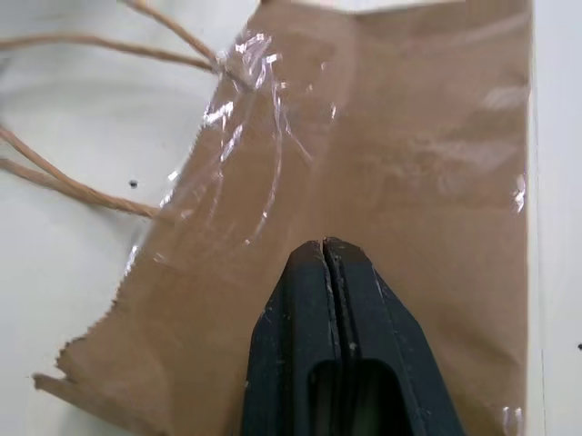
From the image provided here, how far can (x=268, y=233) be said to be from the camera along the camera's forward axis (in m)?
0.109

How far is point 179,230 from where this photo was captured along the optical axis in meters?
0.110

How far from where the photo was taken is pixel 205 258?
104 mm

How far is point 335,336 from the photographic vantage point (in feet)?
0.201

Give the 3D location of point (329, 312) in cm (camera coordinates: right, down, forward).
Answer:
(0.8, 1.8, 6.5)

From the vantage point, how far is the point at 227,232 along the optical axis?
108 mm

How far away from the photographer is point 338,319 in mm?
64

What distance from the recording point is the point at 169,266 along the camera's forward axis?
0.103 metres

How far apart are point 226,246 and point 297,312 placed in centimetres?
4.6

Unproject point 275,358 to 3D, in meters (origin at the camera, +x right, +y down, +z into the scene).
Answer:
(-0.001, 0.024, 0.061)

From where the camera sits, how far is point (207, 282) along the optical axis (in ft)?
0.327

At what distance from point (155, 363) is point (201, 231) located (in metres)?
0.039

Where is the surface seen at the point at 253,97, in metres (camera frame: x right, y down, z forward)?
(-0.011, -0.044, 0.132)

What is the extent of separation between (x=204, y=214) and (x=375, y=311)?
0.065m

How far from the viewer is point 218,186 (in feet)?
0.382

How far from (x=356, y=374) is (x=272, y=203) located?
6.4 cm
